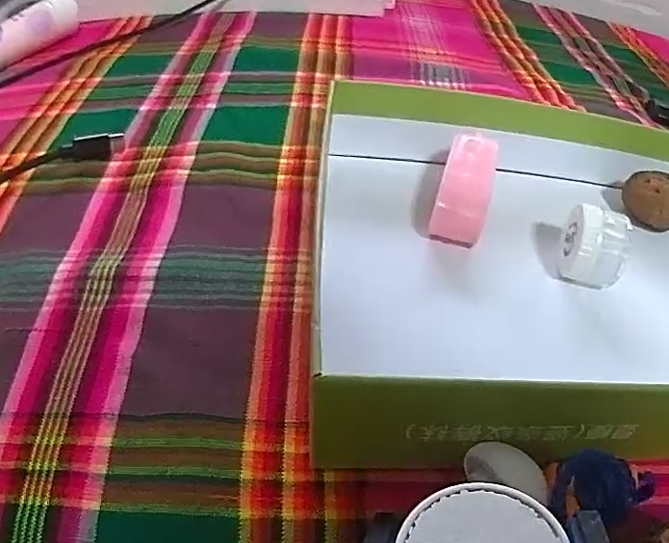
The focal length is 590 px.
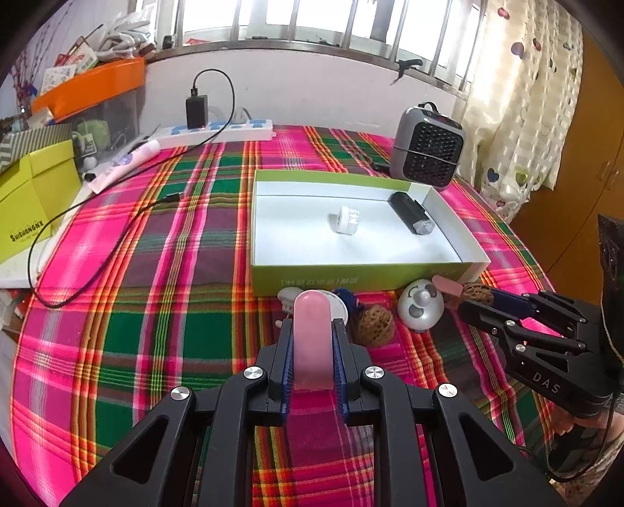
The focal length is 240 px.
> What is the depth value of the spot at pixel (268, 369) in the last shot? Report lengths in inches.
3.2 inches.
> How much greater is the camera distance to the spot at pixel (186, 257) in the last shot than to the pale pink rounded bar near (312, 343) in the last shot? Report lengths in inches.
3.8 inches.
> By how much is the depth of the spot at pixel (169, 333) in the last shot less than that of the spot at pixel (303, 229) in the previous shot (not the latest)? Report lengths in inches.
2.3 inches.
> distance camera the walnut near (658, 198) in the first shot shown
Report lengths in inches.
8.4 inches.
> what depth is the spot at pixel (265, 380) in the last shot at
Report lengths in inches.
2.9 inches.
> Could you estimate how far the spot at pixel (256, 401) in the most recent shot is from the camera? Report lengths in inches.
2.6 inches.
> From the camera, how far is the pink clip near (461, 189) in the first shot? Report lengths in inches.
7.7 inches.
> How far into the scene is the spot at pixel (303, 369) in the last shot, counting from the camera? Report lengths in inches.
3.9 inches.
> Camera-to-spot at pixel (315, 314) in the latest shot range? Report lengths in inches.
4.3 inches.
